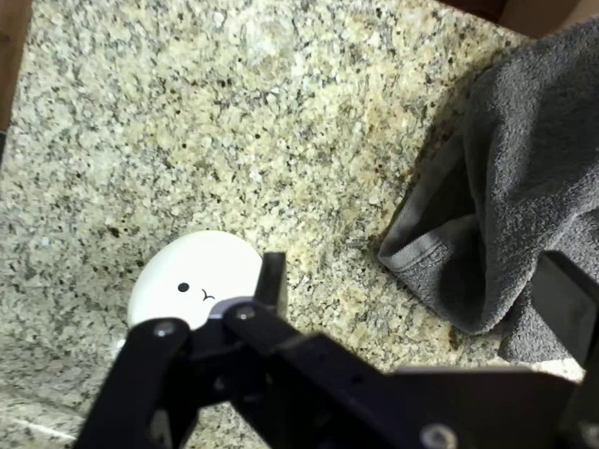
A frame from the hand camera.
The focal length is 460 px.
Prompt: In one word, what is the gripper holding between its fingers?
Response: Nothing

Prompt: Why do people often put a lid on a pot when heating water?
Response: A lid keeps the heat in so the water boils faster.

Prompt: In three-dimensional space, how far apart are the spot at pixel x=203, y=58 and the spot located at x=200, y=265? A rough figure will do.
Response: Roughly 8 inches.

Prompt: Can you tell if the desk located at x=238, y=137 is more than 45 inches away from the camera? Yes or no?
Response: No.

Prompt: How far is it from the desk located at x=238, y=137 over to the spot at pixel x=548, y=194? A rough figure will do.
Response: Roughly 11 inches.

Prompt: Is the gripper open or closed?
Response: It is open

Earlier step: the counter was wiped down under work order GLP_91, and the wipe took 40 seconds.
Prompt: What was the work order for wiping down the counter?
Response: The work order was GLP_91.

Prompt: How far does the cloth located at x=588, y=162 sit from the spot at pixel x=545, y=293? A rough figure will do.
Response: Roughly 11 inches.

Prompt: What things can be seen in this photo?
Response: A round white object with a simple face, a dark grey towel and a black gripper are in view over a speckled stone surface.

